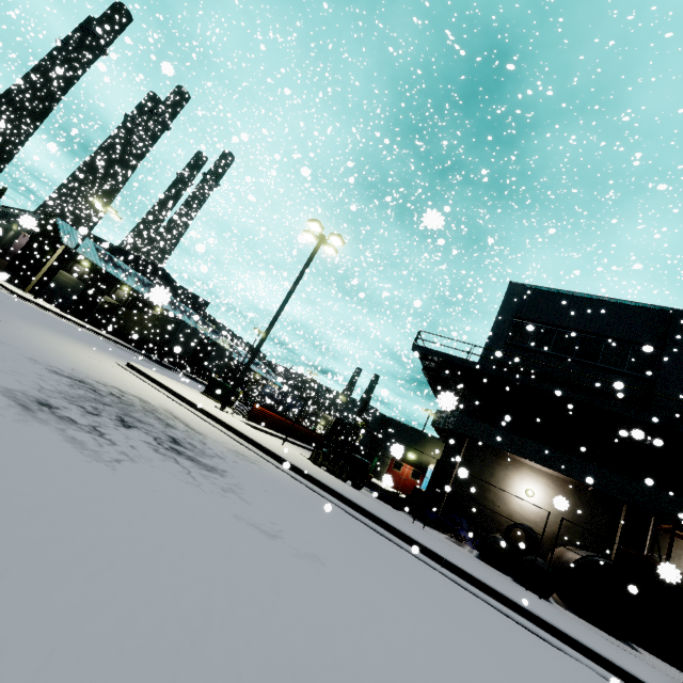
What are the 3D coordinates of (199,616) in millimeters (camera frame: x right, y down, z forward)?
(-956, 1844, 2291)

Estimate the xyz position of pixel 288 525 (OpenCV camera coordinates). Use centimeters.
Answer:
(-79, 277, 514)

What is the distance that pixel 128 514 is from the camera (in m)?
3.09

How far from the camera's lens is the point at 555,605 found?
33.6 feet

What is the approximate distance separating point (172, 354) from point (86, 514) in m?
40.0

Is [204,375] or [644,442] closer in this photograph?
[644,442]

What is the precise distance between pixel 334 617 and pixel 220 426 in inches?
363

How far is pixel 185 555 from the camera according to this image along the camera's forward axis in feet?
9.53

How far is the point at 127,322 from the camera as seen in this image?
36250 millimetres

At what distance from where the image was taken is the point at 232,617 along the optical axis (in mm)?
2443

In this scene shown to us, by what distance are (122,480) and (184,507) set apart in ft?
2.39

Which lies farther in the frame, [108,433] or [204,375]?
[204,375]

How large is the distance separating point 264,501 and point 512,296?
2061cm

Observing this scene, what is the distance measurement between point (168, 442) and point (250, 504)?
2.23 meters

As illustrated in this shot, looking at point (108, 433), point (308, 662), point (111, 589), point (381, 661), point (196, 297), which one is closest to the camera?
point (111, 589)

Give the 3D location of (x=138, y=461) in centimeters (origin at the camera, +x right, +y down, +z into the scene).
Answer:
(-269, 159, 452)

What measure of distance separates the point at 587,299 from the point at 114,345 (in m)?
33.4

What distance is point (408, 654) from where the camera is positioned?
10.5 feet

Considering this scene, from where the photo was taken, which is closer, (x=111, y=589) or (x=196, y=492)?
(x=111, y=589)

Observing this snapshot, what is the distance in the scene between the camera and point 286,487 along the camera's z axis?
7793mm

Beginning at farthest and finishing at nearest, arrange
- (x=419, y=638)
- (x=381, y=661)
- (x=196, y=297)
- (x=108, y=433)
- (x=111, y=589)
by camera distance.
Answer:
(x=196, y=297) > (x=108, y=433) > (x=419, y=638) > (x=381, y=661) > (x=111, y=589)

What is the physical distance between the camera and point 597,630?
9703 mm

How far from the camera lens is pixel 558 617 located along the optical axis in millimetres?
7555
